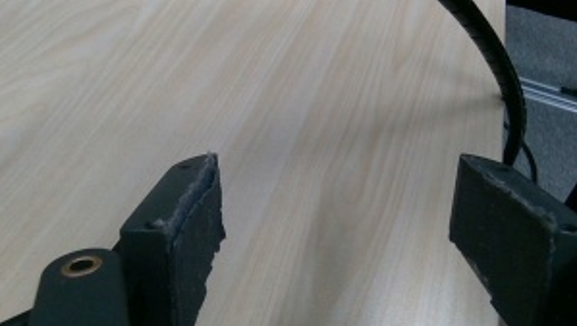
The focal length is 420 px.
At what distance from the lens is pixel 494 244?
0.277 ft

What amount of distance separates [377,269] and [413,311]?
0.022 m

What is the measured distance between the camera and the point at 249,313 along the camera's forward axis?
0.159 metres

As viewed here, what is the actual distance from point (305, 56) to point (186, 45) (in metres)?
0.072

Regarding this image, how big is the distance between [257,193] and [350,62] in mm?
110

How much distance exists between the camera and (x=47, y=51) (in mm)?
235

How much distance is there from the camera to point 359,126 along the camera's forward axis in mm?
222

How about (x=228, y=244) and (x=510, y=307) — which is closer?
(x=510, y=307)

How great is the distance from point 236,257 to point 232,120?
75 mm

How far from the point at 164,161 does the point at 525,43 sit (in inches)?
58.22

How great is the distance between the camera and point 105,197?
0.603 feet

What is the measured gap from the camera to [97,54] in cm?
23.7

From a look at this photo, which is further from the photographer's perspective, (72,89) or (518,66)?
(518,66)

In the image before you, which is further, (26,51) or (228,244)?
(26,51)

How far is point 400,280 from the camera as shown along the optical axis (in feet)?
0.564

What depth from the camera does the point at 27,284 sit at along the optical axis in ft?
0.522

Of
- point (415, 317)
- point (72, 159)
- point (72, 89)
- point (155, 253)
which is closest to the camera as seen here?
point (155, 253)

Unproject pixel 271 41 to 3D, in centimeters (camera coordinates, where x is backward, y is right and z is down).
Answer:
(-25.8, -1.1, -7.5)

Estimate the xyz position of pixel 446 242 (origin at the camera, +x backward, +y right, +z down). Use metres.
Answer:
(-0.185, 0.071, 0.035)

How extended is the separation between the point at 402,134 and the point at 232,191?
3.76 inches

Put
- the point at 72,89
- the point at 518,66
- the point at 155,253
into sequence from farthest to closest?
the point at 518,66 > the point at 72,89 > the point at 155,253

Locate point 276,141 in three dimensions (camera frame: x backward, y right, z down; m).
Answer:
(-0.211, -0.006, -0.011)

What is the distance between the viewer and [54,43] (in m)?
0.240
